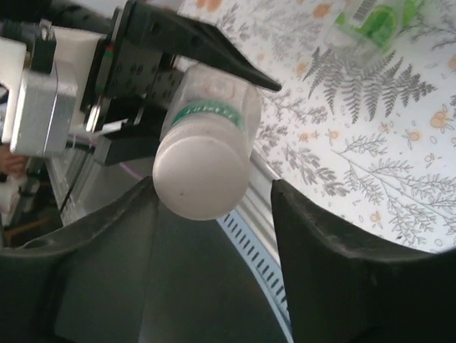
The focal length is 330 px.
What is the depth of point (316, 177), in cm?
41.4
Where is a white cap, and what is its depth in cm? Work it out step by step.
Location: (201, 163)
Opposite edges: (201, 115), (201, 219)
Size in pixels = 219 - 115 = 104 px
True size ≈ 4.5 cm
Distance = focal length × true size / size in pixels = 330 × 4.5 / 104 = 14.3 cm
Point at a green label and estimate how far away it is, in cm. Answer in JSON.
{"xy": [218, 107], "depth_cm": 17.3}
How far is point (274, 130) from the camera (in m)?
0.471
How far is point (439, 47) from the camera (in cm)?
33.7
